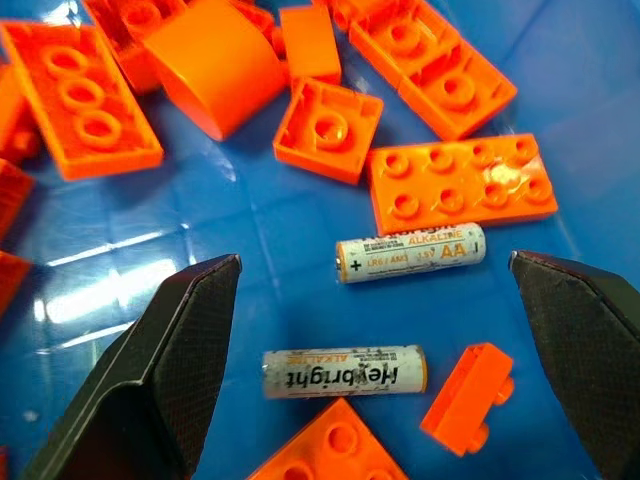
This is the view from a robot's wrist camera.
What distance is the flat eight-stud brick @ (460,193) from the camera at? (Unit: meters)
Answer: Approximately 0.130 meters
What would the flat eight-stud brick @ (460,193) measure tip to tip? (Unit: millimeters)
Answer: Approximately 62 millimeters
